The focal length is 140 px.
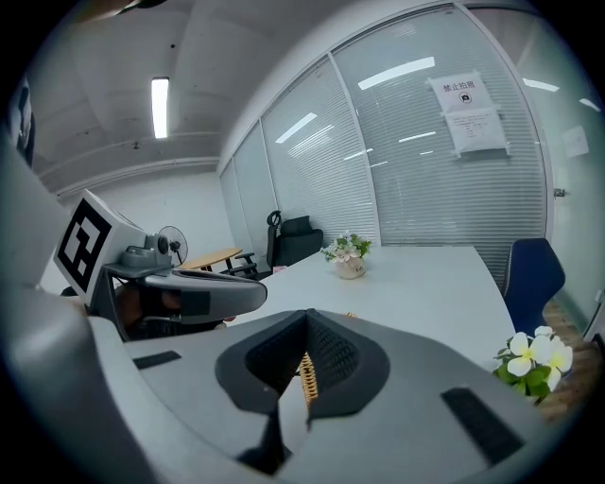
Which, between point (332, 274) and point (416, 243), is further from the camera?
point (416, 243)

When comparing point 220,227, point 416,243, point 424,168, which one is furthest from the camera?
point 220,227

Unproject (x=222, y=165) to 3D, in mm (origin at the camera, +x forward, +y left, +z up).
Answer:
(2606, 1773, 1565)

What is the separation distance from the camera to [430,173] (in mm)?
604

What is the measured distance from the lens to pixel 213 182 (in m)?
2.90

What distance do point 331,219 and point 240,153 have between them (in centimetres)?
193.0

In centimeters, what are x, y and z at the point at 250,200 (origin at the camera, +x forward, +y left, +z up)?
(206.0, 83.5, 58.5)

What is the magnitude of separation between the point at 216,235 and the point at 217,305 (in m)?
3.47

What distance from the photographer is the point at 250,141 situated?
169.1cm

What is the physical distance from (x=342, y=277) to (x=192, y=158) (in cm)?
358.5

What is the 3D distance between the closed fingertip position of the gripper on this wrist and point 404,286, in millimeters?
500

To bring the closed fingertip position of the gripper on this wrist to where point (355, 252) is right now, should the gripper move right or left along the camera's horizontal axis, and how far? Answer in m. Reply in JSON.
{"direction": "right", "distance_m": 0.203}

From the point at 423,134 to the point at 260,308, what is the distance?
1.19 meters

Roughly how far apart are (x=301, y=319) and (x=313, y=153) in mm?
1267

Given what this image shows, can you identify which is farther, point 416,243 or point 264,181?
point 264,181

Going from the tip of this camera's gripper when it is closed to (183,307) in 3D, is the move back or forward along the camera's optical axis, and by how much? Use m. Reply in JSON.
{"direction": "back", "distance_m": 0.027}

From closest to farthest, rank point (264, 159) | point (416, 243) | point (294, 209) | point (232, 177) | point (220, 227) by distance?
1. point (416, 243)
2. point (294, 209)
3. point (264, 159)
4. point (232, 177)
5. point (220, 227)

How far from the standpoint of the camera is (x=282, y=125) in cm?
124.0

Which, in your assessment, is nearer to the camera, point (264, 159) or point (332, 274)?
point (332, 274)

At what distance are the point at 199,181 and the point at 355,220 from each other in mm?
3489

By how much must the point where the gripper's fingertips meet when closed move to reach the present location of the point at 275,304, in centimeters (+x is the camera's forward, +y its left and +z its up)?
(41.3, 11.1, -20.1)

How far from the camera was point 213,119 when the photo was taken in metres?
2.11

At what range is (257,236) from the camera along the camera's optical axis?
217.2 cm

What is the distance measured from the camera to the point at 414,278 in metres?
0.46

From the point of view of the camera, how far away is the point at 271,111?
1.29 metres

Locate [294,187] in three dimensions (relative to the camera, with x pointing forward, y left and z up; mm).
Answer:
(1355, 112, 507)

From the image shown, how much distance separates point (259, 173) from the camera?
172.2cm
